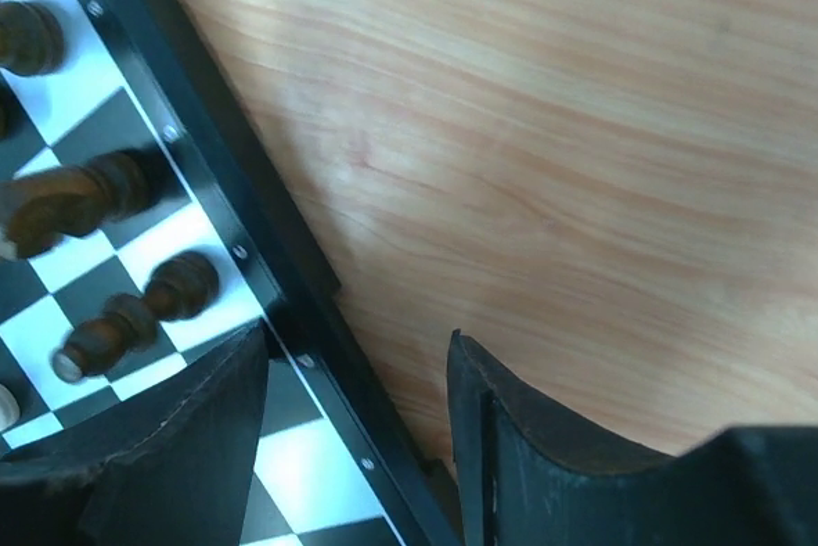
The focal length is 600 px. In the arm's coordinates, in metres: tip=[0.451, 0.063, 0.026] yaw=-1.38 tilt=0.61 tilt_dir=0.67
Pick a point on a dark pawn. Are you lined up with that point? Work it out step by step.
Dark pawn: at (118, 333)
Where the gripper would land, going straight down: (359, 338)
Offset right in the image ≈ -0.040 m
Offset up in the image ≈ 0.014 m
Image right, in the arm's axes = (cos(yaw), sin(yaw)) = (cos(-1.38), sin(-1.38)) = (0.190, -0.982)
Image up, in the arm's axes = (-sin(yaw), cos(yaw)) = (0.982, 0.190)
Move = offset right × image right + offset up × image up = -0.040 × (0.190, -0.982) + 0.014 × (0.982, 0.190) = (0.006, 0.042) m
Target = tip + move = (0.451, 0.063) + (0.006, 0.042) = (0.457, 0.105) m
Distance to move = √(0.006² + 0.042²) = 0.042 m
Lined up (within 0.02 m)? 0.042 ≥ 0.02, so no
